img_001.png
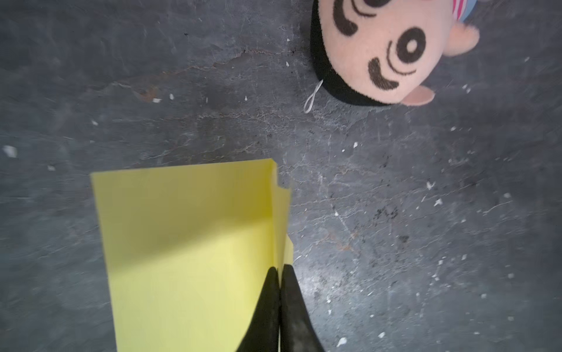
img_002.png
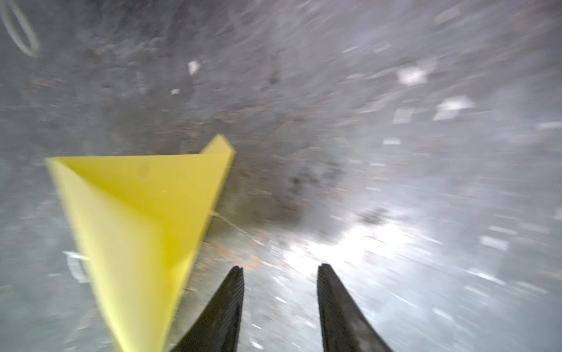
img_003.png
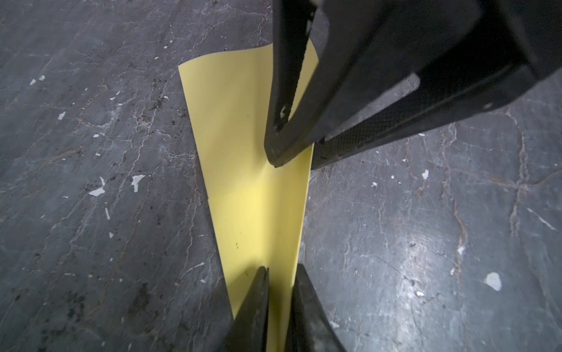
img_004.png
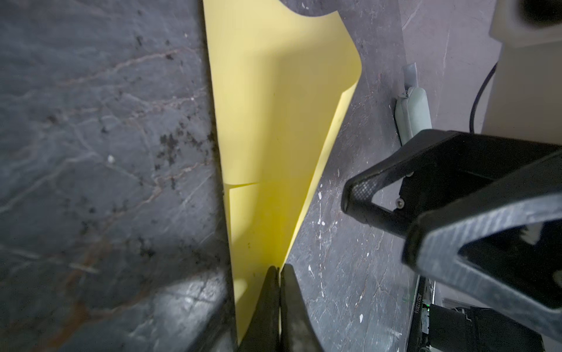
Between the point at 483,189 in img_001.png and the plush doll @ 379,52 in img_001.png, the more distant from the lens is the point at 483,189 in img_001.png.
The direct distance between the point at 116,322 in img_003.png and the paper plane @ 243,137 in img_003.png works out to 11 centimeters.
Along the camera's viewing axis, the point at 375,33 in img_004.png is 30 centimeters out.
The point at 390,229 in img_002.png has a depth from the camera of 11 centimeters.
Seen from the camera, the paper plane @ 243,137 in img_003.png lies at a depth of 13 centimeters.
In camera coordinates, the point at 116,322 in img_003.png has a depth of 10 centimeters.
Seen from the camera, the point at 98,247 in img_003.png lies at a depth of 11 centimeters.
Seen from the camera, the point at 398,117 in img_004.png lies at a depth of 34 centimeters.
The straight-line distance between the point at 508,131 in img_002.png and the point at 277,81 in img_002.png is 12 centimeters.
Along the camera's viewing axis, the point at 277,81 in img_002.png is 10 centimeters out.
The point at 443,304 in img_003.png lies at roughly 9 centimeters from the camera.
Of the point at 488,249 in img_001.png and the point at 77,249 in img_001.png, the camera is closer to the point at 77,249 in img_001.png.
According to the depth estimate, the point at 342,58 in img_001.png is 16 centimeters from the camera.
